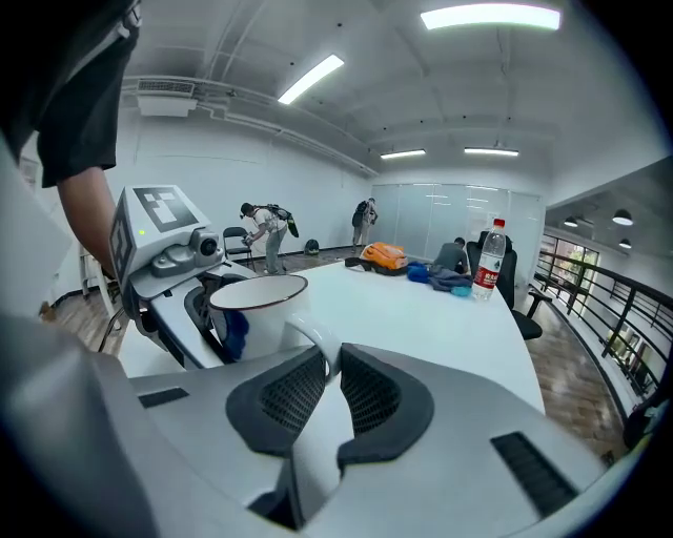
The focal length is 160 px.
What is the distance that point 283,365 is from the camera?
0.252ft

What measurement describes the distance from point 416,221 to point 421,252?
1.010 meters

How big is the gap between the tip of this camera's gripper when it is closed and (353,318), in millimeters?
201

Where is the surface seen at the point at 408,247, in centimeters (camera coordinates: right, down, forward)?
(243.9, -64.7, 489.1)

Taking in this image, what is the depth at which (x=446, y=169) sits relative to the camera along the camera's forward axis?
3.734 m

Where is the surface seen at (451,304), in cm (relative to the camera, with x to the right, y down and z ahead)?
(29.6, 9.3, 34.1)

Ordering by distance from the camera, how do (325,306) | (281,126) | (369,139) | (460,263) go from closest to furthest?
(325,306), (460,263), (281,126), (369,139)

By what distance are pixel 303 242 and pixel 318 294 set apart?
4201 millimetres

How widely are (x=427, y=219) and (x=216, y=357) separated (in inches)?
213.98

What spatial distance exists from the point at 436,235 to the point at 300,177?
4260 millimetres

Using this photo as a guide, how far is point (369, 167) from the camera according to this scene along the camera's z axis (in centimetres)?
489.8

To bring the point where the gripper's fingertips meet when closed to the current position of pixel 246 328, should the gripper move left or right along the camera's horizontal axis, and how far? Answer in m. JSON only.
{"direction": "left", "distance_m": 0.051}

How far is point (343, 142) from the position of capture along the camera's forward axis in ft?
12.832

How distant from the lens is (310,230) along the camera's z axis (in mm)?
4496

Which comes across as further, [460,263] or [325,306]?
[460,263]

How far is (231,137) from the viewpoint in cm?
247.1

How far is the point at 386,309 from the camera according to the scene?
33.1 cm

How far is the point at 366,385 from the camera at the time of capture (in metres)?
0.075

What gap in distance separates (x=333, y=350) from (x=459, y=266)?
9.869 feet

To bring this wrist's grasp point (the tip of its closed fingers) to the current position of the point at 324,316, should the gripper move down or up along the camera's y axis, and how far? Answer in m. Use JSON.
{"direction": "down", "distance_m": 0.044}

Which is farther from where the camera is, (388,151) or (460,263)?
(388,151)

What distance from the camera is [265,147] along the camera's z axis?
3.024 m

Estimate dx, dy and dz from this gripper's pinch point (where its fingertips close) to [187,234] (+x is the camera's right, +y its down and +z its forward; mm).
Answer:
(-130, -84, 10)

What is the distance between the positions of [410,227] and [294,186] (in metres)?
3.700

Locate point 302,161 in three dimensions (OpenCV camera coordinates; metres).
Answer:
(-0.837, -2.822, 3.733)

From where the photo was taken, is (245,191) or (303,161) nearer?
(245,191)

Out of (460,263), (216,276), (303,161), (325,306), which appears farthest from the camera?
(303,161)
